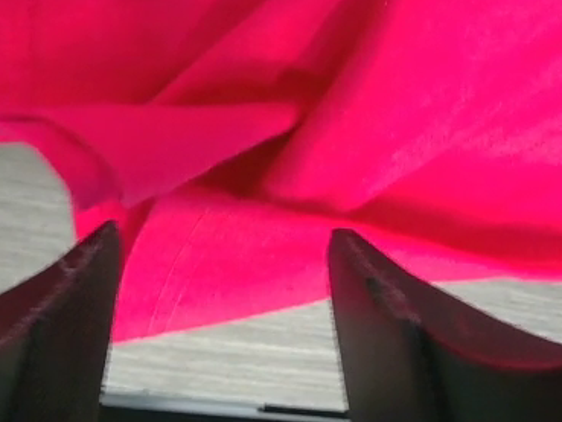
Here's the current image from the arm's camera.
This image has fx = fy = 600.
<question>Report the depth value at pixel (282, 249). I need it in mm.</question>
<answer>Around 172 millimetres.</answer>
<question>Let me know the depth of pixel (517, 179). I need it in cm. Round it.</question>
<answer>Roughly 19 centimetres from the viewpoint.</answer>
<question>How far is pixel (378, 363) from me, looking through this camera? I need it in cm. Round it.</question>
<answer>I'd say 10 centimetres.</answer>
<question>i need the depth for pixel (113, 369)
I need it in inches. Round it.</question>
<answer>Around 8 inches.</answer>
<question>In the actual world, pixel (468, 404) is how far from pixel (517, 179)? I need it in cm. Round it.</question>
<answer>Looks like 14 centimetres.</answer>
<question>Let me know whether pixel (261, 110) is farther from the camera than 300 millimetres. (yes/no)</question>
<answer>no</answer>
